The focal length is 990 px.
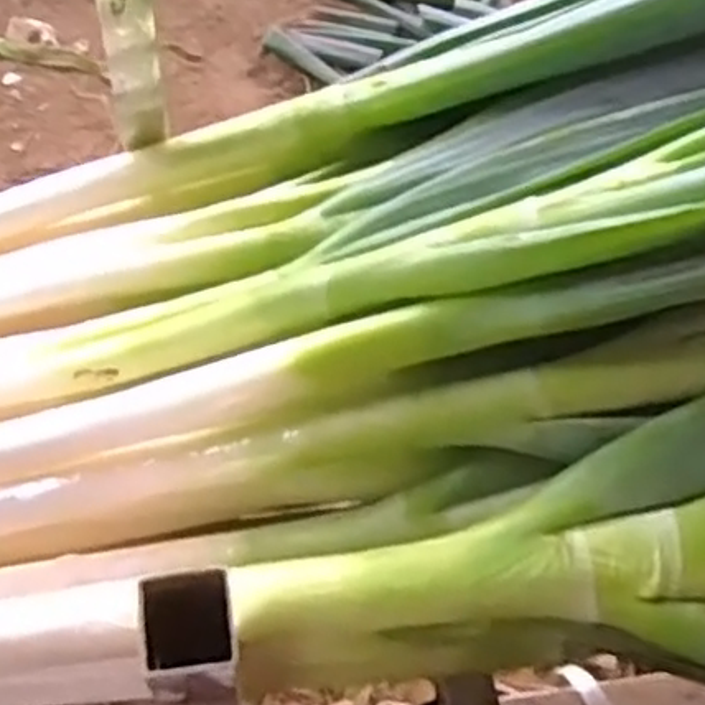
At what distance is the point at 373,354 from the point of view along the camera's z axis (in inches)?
14.34

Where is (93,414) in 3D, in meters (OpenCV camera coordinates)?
(-0.098, 0.023, 0.370)

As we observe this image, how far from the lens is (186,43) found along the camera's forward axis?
0.863m

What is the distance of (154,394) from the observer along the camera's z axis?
36.7cm

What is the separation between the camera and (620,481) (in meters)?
0.354

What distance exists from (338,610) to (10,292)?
24.4cm

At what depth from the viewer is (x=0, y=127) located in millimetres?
802

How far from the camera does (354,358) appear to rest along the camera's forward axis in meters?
0.364

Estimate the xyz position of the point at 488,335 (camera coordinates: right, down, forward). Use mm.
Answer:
(47, -7, 358)

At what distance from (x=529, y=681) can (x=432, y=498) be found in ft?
1.074

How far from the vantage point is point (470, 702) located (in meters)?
0.477

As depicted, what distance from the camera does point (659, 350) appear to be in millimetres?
368

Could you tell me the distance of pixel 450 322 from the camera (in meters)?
0.359

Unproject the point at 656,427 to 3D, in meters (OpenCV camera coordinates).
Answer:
(0.101, 0.024, 0.356)

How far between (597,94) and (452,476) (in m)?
0.172
